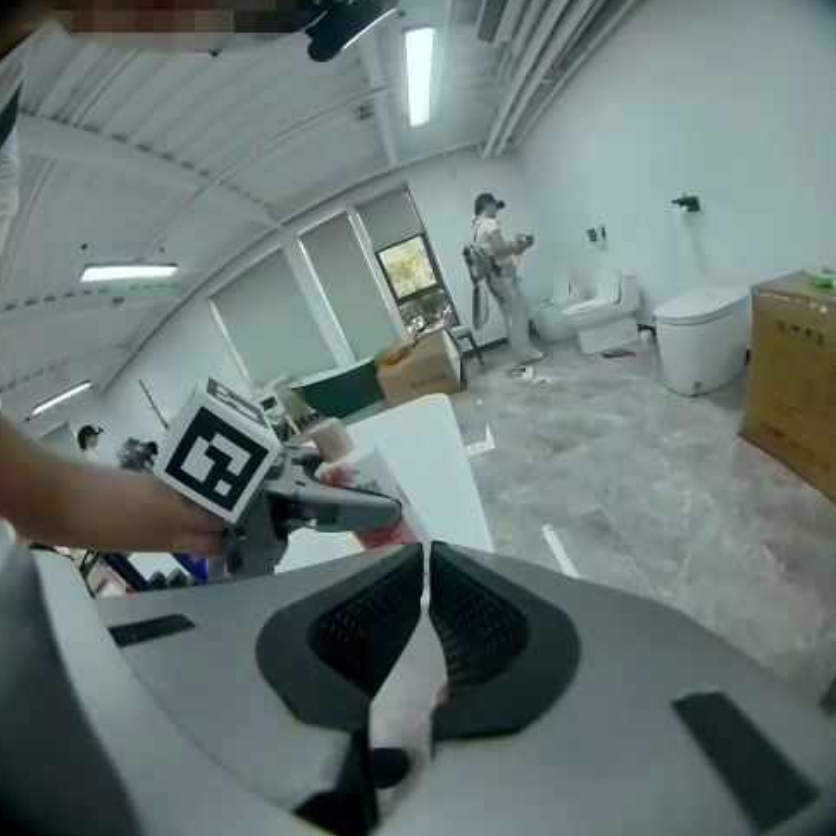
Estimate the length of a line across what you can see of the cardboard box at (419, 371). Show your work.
Physical size ≈ 85.1 cm
Endpoints: (383, 388), (459, 355)
Apparent size = √((459 - 383)² + (388 - 355)²) = 83 px
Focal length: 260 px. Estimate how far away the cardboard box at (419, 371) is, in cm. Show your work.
Distance = focal length · physical size / apparent size = 260 · 85.1 / 83 = 266.6 cm
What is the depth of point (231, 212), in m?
2.254
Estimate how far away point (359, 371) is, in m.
3.236
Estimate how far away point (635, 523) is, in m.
0.762
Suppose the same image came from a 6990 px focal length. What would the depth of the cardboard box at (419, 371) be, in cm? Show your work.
Distance = focal length · physical size / apparent size = 6990 · 85.1 / 83 = 7166.9 cm
